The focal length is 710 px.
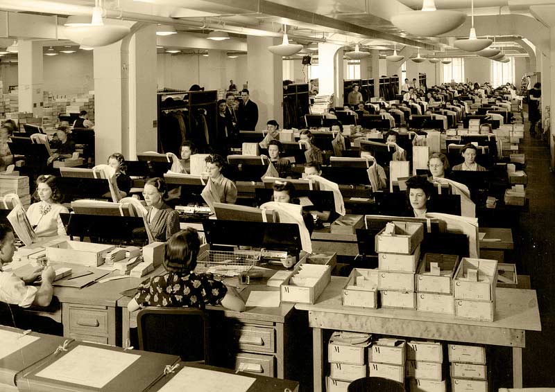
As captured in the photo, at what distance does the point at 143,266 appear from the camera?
4453 mm

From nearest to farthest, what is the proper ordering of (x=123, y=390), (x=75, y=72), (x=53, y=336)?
(x=123, y=390) → (x=53, y=336) → (x=75, y=72)

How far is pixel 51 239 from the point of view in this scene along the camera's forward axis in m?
5.48

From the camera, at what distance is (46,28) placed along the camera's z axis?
44.9ft

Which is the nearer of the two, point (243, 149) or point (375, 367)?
point (375, 367)

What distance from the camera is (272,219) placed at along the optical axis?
4.80 metres

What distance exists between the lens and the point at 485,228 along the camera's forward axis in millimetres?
5844

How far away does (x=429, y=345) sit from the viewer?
372 centimetres

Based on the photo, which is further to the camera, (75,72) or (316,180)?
(75,72)

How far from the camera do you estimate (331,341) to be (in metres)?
3.81

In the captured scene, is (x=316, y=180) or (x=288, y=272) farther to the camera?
(x=316, y=180)

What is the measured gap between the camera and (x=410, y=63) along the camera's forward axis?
33.9 m

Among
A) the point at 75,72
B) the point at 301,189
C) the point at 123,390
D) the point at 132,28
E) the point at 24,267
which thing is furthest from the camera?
the point at 75,72

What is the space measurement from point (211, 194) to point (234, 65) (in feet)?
78.4

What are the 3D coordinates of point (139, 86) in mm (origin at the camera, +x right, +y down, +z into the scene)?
(-2104, -1669, 10812)

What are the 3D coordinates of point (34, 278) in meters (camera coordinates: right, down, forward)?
(-1.46, 0.49, 4.25)

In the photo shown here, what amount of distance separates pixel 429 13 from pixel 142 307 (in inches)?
93.1

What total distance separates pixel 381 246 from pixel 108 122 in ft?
25.6

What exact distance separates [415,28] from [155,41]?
7626mm

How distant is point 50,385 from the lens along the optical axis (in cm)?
222

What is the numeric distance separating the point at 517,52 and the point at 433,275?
1342 inches

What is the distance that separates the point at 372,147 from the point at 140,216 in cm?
569

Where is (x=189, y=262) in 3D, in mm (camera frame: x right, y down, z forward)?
(-463, 347, 3705)
